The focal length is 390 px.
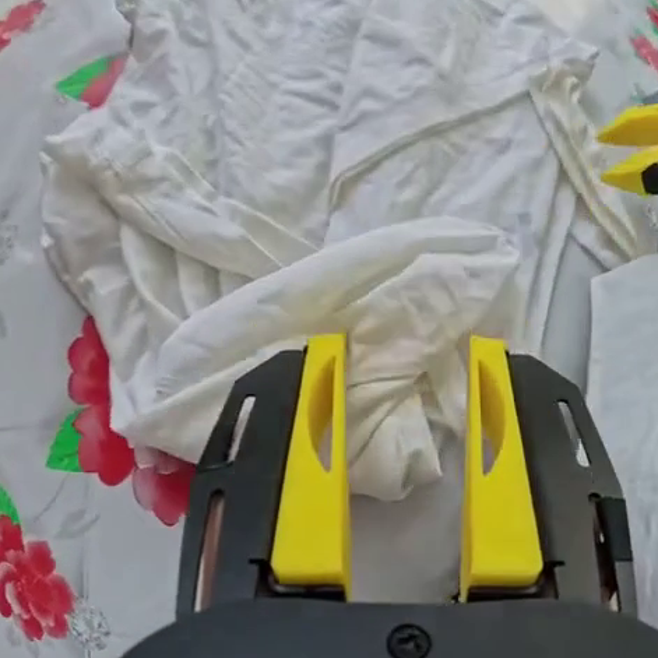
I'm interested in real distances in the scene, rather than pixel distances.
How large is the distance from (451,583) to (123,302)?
22.2cm

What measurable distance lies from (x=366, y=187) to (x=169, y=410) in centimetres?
15.4

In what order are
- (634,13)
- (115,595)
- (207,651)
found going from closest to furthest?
1. (207,651)
2. (115,595)
3. (634,13)

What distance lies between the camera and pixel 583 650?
0.036 meters

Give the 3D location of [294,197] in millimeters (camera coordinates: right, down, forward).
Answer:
(-21, -72, 214)

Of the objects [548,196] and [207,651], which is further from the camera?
[548,196]

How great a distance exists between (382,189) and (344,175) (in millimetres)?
23

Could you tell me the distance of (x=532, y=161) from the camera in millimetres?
230

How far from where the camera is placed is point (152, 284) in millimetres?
193

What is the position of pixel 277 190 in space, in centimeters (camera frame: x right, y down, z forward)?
(-3.1, -7.6, 21.4)

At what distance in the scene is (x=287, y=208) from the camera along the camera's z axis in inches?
8.36

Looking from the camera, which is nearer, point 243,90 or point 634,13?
point 243,90

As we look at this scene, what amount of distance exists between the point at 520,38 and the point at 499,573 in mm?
386

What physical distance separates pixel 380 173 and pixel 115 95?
7.43 inches

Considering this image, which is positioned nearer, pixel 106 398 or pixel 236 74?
pixel 106 398

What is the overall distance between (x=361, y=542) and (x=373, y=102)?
25.8cm

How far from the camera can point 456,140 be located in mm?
228

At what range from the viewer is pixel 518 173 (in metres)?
0.226

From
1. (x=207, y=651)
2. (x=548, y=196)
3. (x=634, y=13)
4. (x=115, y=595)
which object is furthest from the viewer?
(x=634, y=13)

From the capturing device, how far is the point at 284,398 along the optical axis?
0.323 ft

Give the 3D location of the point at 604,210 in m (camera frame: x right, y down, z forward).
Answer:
(0.191, -0.088, 0.225)

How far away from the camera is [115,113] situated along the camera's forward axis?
217 mm

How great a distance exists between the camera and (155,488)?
18.2 cm
